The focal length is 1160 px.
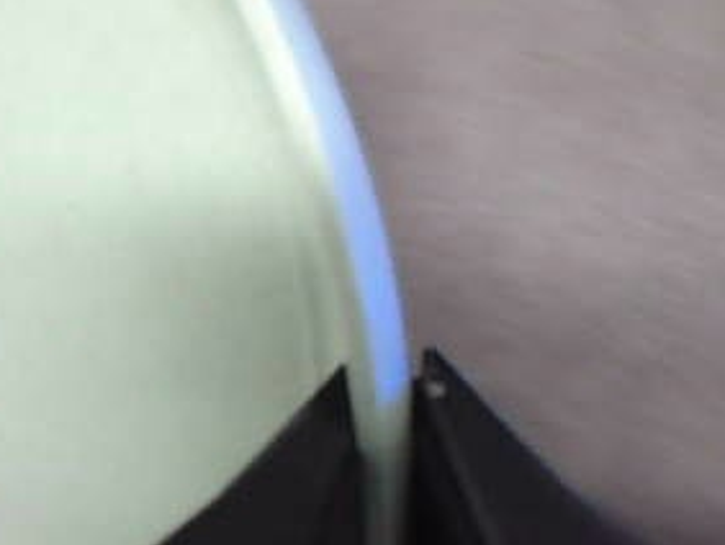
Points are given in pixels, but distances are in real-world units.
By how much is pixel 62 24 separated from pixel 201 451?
0.061 m

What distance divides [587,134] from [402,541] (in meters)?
0.186

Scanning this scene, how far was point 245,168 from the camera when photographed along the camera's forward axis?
144mm

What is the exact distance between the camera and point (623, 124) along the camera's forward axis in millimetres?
282

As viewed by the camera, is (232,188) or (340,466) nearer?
(340,466)

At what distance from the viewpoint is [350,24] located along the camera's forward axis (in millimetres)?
329

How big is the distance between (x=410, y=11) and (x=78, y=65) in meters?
0.176

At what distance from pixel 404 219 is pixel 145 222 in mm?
151

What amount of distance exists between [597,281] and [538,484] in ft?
0.591

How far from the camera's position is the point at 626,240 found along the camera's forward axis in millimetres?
274

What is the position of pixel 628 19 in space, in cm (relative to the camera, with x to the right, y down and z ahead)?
(6.7, -6.4, 28.9)

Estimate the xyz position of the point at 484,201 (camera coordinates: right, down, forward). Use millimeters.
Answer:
(31, -18, 294)

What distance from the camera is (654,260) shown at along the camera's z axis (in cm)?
27.0

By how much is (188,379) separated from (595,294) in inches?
5.48

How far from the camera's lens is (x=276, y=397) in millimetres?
149

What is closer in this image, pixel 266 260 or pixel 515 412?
pixel 266 260

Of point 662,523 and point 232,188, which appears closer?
point 232,188

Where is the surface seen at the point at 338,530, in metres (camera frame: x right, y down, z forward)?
(-0.002, 0.021, 0.098)

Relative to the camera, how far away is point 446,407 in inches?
4.53

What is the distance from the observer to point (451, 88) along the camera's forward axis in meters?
0.307

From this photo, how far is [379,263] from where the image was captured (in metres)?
0.107

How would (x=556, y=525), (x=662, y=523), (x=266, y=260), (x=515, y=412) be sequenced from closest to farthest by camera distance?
1. (x=556, y=525)
2. (x=266, y=260)
3. (x=662, y=523)
4. (x=515, y=412)

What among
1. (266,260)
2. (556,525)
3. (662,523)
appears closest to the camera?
(556,525)
